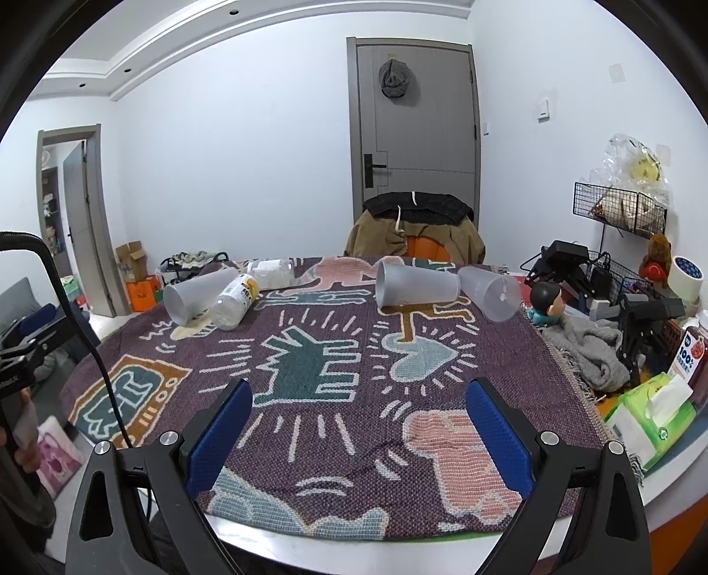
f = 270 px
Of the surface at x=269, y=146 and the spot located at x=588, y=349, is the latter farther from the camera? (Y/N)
N.
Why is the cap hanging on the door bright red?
The cap hanging on the door is actually dark grey, not bright red.
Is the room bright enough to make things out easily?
Yes, the room is evenly and brightly lit, so most things are easy to see.
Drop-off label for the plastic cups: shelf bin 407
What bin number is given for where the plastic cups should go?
Bin 407
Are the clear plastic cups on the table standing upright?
No, the cups are lying on their sides.
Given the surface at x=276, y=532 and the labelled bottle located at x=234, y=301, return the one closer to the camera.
The surface at x=276, y=532.
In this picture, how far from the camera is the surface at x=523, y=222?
Approximately 44.2 inches.
